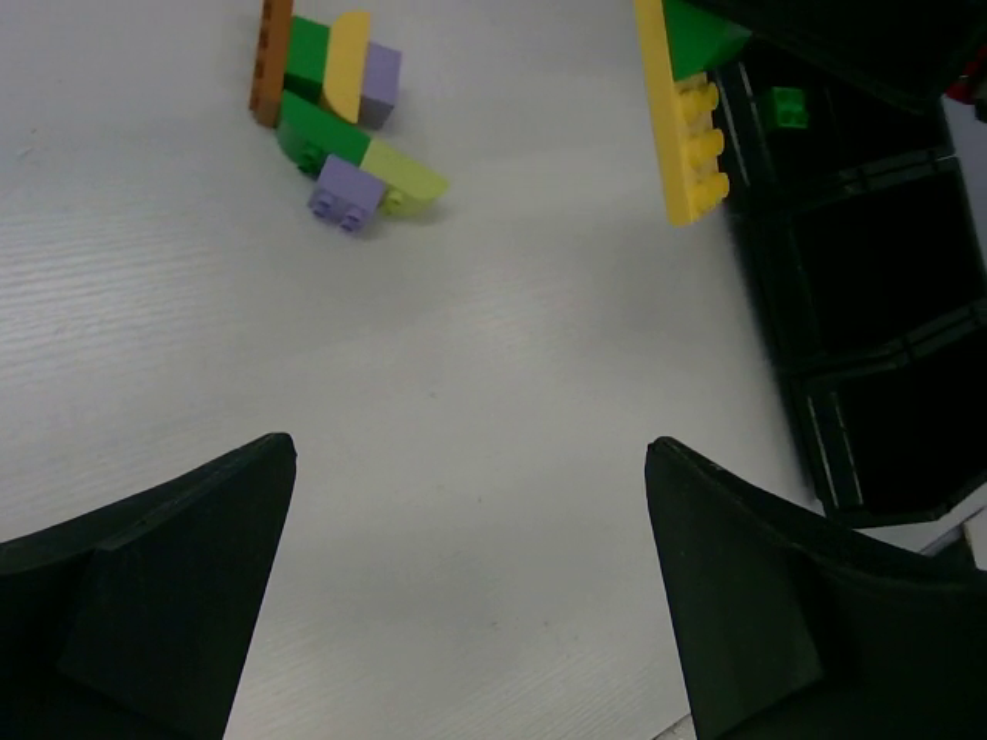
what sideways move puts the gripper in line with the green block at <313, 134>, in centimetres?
8.2 centimetres to the left to line up with the green block at <313, 134>.
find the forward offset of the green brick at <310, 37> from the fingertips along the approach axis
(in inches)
About 9.5 inches along the axis.
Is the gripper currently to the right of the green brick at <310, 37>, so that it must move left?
yes
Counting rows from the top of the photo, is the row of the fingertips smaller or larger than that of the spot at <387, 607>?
The row number is smaller for the fingertips.
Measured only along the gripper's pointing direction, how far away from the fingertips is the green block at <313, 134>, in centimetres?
20.1 centimetres forward.
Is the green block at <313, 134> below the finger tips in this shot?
No.
